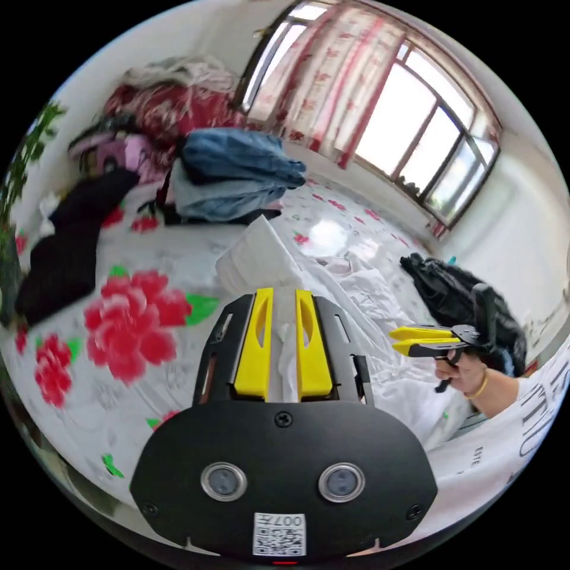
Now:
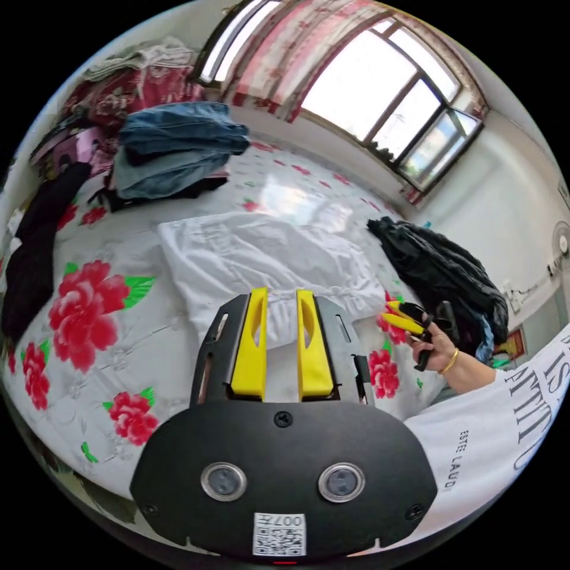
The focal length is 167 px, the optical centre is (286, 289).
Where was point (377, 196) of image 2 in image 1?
[405, 231]
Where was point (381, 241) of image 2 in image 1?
[413, 279]
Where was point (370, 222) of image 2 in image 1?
[402, 259]
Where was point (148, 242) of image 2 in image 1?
[209, 263]
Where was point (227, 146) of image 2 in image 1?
[283, 180]
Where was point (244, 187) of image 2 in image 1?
[292, 220]
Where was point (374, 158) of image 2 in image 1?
[401, 193]
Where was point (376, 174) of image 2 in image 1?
[404, 209]
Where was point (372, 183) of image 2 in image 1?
[400, 218]
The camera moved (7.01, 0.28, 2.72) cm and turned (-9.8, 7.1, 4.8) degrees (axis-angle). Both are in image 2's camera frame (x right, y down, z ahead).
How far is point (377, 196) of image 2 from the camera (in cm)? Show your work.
In image 1: (405, 231)
Lens distortion: too large to triangulate
Estimated depth ≈ 152.9 cm
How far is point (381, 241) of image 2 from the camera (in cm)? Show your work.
In image 1: (413, 279)
Lens distortion: too large to triangulate
Estimated depth ≈ 71.2 cm
